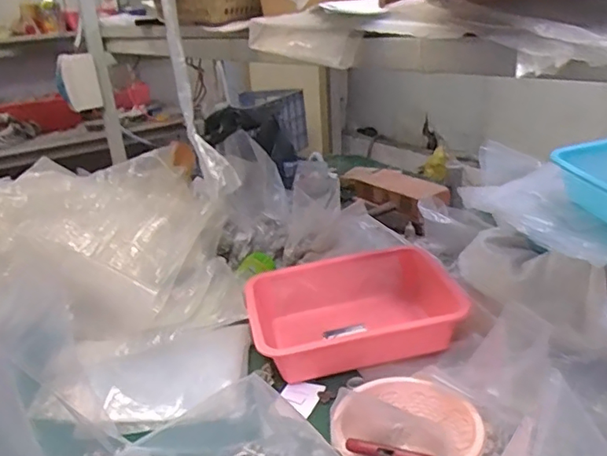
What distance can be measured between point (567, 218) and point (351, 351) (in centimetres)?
36.3

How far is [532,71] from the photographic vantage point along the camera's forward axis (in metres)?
0.403

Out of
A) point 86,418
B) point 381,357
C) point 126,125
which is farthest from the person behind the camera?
point 126,125

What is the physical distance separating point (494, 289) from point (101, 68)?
1.023m

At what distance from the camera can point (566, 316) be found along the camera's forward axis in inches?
29.29

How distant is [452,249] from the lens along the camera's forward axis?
101.9 cm

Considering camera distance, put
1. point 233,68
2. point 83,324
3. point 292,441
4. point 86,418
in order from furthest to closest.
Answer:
point 233,68 > point 83,324 > point 86,418 > point 292,441

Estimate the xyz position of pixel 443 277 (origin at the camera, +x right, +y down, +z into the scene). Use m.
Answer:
(0.217, 0.076, 0.866)

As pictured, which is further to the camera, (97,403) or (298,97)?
(298,97)

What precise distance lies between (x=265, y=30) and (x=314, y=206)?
1.359ft

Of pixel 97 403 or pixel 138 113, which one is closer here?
pixel 97 403

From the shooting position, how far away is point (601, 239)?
2.449 feet

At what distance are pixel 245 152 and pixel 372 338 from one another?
1.702ft

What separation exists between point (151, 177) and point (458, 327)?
67.7 cm

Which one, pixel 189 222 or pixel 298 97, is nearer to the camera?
pixel 189 222

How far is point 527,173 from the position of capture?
955 millimetres

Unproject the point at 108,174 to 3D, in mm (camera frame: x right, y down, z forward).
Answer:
(-406, -112, 1167)

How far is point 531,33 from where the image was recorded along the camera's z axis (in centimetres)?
38.8

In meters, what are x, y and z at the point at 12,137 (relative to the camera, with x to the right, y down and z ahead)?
(-1.176, -0.368, 2.264)

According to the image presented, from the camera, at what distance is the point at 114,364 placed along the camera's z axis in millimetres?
778

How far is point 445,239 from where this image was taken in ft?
3.341

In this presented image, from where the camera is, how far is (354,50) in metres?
0.558

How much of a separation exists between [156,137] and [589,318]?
84.88 inches
